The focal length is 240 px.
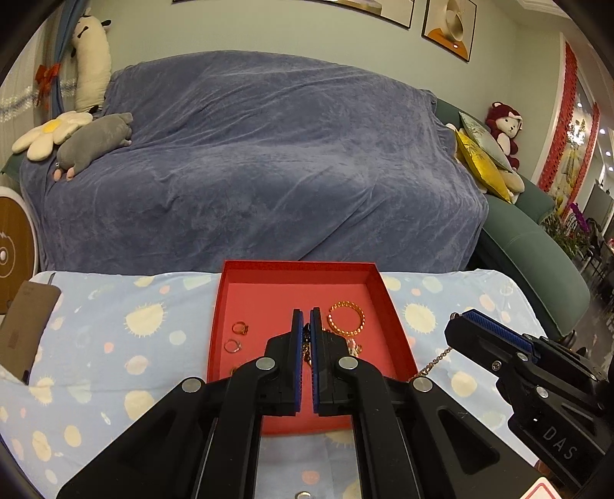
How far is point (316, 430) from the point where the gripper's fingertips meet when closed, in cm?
18.7

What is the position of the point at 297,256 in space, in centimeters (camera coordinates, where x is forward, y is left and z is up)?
(83.4, 3.6, 0.4)

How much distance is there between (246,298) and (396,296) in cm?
26.1

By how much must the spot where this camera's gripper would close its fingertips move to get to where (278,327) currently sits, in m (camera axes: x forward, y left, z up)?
(0.193, 0.042, -0.064)

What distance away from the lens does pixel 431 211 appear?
882 millimetres

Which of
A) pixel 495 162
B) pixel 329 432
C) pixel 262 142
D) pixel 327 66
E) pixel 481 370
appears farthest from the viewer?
pixel 495 162

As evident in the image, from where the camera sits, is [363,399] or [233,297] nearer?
[363,399]

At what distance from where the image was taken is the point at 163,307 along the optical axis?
307 millimetres

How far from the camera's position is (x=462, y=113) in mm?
1241

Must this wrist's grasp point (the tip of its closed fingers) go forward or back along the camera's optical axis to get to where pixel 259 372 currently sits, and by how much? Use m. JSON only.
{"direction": "back", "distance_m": 0.056}

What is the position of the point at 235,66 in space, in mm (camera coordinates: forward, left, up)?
(902, 380, 1001)

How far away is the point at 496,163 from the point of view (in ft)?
3.80

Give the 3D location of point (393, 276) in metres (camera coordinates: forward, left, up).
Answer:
(0.450, -0.168, -0.037)

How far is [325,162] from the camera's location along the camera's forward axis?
0.84 meters

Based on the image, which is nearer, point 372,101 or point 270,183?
point 270,183

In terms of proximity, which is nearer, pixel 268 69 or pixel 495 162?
pixel 268 69

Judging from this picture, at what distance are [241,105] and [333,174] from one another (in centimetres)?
56.7

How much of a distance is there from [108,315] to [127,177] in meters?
0.60

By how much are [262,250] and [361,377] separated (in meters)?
0.76

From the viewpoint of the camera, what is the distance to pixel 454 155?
3.776 feet

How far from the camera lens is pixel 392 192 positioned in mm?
830

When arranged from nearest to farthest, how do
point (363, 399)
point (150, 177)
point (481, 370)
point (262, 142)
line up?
point (363, 399) → point (481, 370) → point (150, 177) → point (262, 142)

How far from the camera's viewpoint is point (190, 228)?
728mm

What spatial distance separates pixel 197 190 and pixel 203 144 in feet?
1.17

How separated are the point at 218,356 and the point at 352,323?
0.20m

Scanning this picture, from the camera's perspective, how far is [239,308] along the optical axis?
1.107ft

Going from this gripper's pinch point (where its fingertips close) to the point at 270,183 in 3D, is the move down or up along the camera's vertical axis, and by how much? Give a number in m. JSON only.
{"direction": "up", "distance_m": 0.273}
